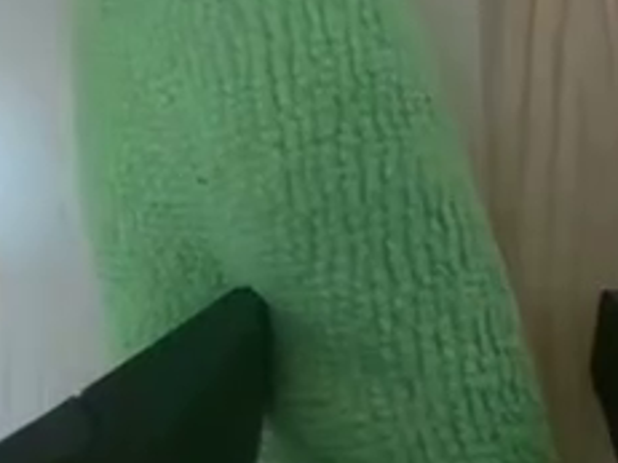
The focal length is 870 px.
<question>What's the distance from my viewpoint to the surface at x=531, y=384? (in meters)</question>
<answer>0.102</answer>
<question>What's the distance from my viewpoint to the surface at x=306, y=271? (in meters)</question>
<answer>0.108</answer>
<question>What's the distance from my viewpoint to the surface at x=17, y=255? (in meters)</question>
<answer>0.138</answer>
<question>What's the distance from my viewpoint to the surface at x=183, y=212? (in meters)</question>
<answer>0.116</answer>
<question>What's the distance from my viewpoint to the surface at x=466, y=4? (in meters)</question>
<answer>0.105</answer>
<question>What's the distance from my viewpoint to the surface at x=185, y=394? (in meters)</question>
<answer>0.077</answer>
